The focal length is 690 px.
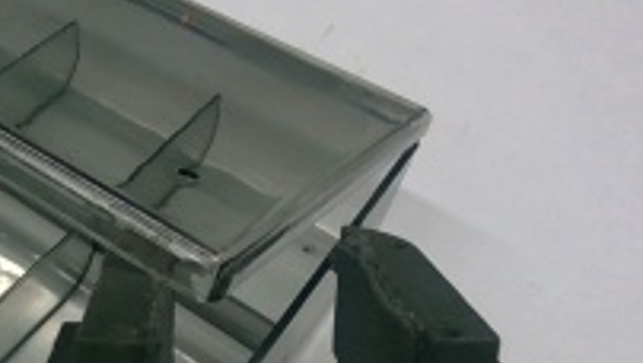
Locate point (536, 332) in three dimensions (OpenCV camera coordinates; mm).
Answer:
(61, 45, 213)

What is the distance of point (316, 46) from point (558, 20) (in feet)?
0.370

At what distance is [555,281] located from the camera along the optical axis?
0.227 meters

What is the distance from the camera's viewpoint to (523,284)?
0.733ft

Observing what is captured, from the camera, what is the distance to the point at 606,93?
299mm

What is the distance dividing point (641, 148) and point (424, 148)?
8.3 cm

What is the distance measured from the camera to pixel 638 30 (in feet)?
1.097

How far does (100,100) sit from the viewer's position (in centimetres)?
23.6

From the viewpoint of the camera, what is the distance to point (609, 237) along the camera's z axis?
245 mm

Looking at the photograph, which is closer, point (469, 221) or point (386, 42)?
point (469, 221)

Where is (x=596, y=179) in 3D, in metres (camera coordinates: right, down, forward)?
(0.094, 0.000, 0.263)

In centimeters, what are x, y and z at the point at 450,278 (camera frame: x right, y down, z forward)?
(3.8, 3.0, 21.9)

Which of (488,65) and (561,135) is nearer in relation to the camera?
(561,135)

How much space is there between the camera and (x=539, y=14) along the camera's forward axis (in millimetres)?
331

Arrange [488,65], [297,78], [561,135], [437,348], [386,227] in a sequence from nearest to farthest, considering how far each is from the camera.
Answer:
[437,348] < [297,78] < [386,227] < [561,135] < [488,65]

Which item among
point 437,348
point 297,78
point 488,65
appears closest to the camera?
point 437,348

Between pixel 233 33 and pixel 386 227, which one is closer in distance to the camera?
pixel 233 33

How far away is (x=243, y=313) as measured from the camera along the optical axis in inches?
7.43

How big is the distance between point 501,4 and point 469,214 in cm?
13.1

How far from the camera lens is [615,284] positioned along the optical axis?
0.231 meters

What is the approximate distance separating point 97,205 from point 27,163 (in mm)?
18

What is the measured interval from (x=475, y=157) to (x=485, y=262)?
0.046m

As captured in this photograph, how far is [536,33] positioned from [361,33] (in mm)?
77
